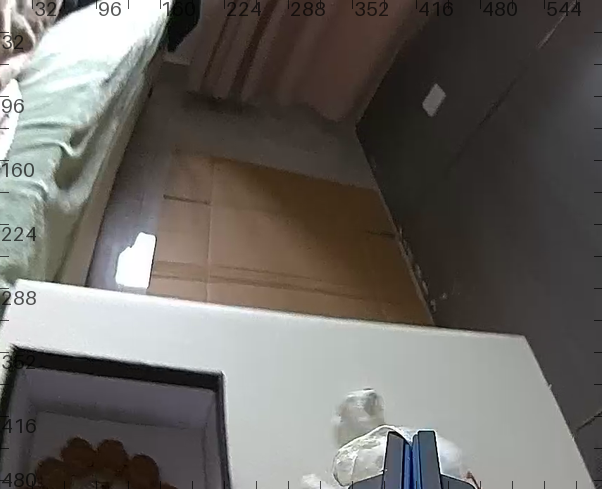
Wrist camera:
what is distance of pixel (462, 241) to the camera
987 millimeters
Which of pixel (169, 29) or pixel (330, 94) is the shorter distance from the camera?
Pixel (169, 29)
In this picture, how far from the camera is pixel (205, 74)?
1393 millimeters
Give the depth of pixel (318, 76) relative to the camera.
1489 millimeters
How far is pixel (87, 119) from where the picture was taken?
467 millimeters
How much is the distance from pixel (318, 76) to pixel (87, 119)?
1156 millimeters
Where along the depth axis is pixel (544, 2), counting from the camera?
858 millimeters
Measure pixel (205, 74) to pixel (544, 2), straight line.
1051 millimeters
